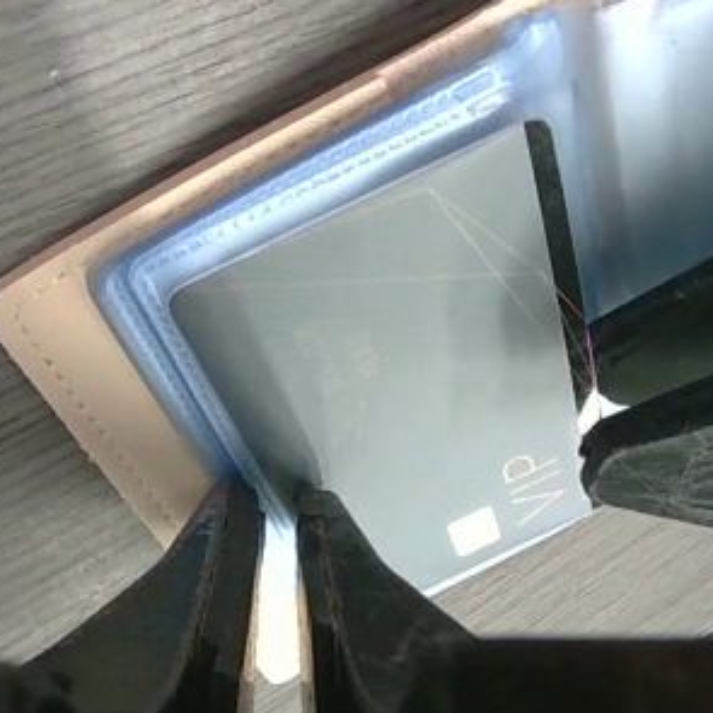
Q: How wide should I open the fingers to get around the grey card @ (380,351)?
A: That'd be about 5.3 cm.
